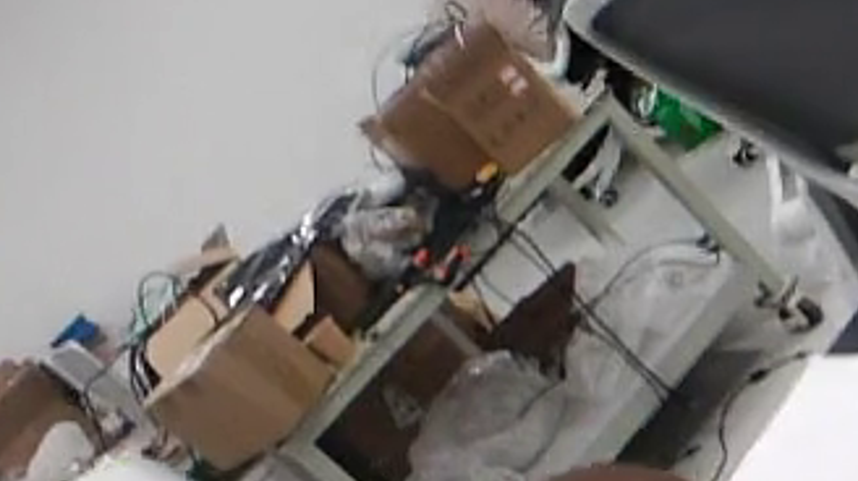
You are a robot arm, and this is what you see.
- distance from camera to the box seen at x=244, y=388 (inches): 76.6
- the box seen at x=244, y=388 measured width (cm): 23.8
